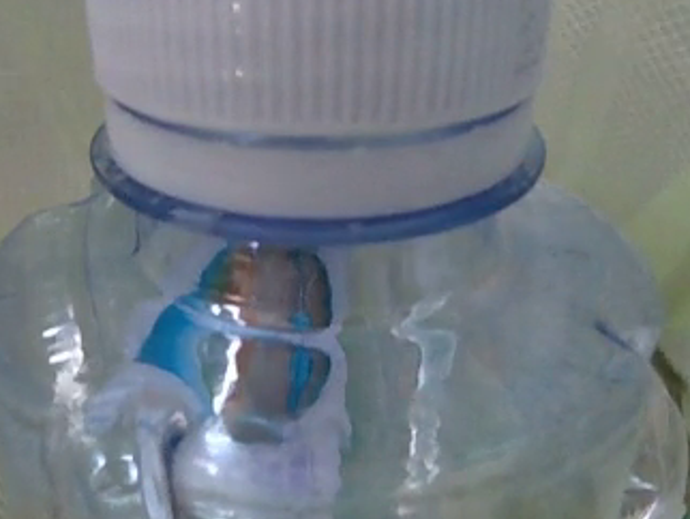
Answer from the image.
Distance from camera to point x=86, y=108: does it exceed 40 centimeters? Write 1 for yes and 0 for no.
0
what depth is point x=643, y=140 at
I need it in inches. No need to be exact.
8 inches.
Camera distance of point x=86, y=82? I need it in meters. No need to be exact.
0.19 meters, roughly.
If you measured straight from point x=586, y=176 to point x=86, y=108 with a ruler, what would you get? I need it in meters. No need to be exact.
roughly 0.14 meters
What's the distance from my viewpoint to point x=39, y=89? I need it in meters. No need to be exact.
Close to 0.18 meters.
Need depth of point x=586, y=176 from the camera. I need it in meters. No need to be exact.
Somewhere near 0.24 meters.
